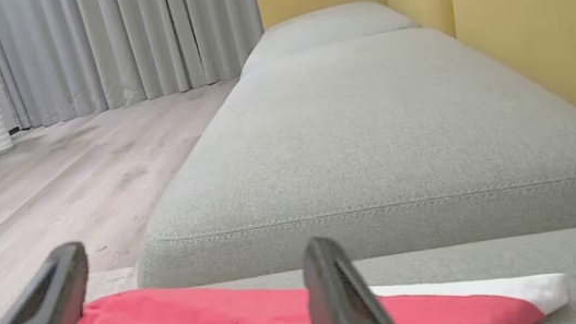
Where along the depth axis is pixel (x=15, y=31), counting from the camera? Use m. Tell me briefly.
The distance from the camera to pixel (x=15, y=31) is 3.646m.

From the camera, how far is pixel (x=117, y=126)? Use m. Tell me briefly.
The range from the camera to pixel (x=117, y=126) is 3.147m.

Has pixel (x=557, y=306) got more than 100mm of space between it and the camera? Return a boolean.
true

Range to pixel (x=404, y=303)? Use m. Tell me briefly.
From the viewpoint of this photo, pixel (x=404, y=303) is 0.304m away.

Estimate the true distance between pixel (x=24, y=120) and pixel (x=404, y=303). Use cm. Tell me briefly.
Between pixel (x=24, y=120) and pixel (x=404, y=303), the distance is 408.6cm.

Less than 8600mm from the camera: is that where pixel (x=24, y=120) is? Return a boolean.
true

